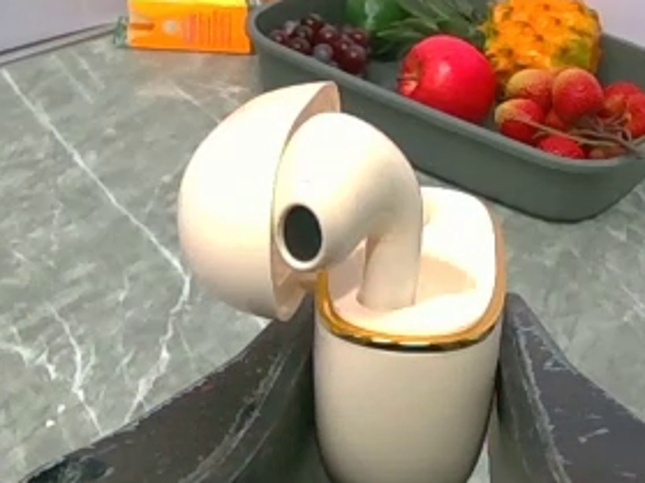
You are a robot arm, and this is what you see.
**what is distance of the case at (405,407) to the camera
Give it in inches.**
The range from the camera to the case at (405,407) is 4.0 in.

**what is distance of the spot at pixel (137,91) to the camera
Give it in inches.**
The range from the camera to the spot at pixel (137,91) is 30.1 in.

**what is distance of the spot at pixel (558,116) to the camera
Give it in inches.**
The range from the camera to the spot at pixel (558,116) is 25.8 in.

